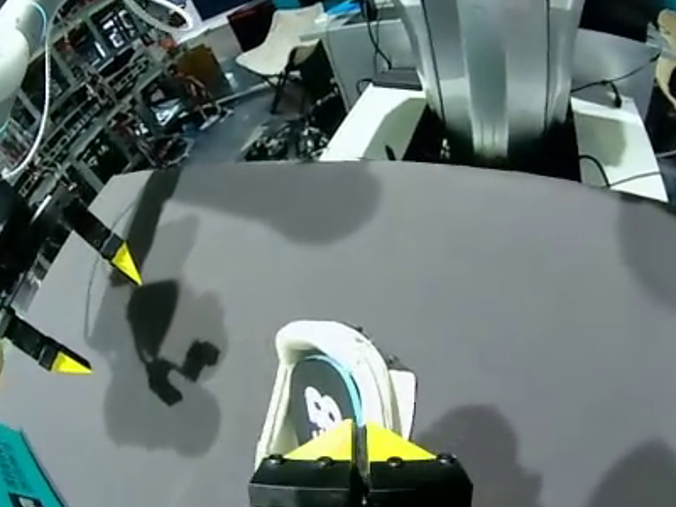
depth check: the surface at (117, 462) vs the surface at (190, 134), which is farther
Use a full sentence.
Looking at the surface at (117, 462) and the surface at (190, 134), the one further back is the surface at (190, 134).
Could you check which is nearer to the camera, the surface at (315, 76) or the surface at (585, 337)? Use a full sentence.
The surface at (315, 76) and the surface at (585, 337) differ in depth, and the closer of them is the surface at (585, 337).
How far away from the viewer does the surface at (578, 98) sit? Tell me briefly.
The surface at (578, 98) sits 75.9 centimetres from the camera.
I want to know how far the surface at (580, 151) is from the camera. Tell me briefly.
The camera depth at the surface at (580, 151) is 64.3 centimetres.
